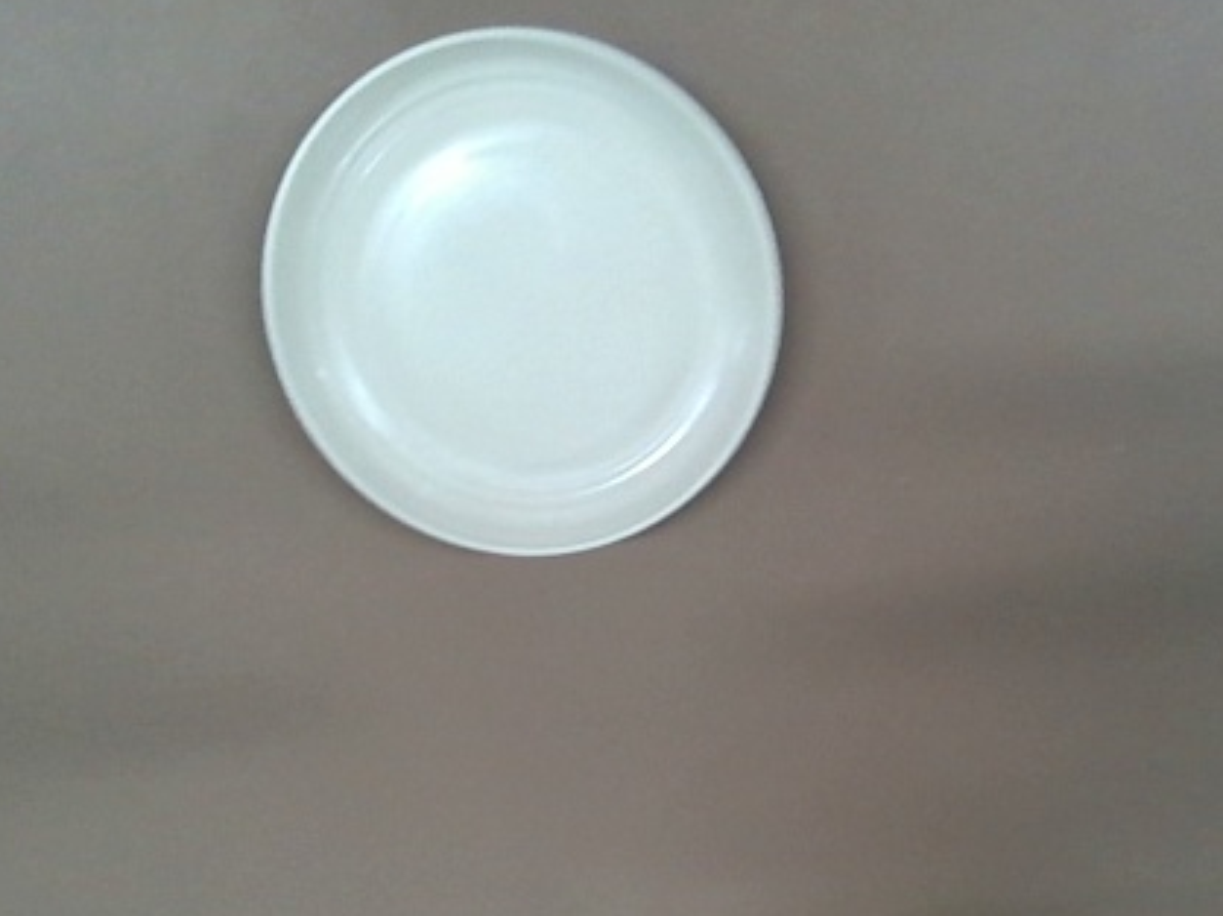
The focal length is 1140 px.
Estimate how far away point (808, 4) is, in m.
0.42
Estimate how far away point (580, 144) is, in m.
0.43
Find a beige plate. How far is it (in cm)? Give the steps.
Position in the image: (522, 294)
Edge pixels: (522, 30), (522, 557)
Size in pixels = 557 - 30 = 527 px
Real size ≈ 20.1 cm
Depth = focal length · real size / size in pixels = 1140 · 20.1 / 527 = 43.5 cm
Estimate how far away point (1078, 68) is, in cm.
43.2
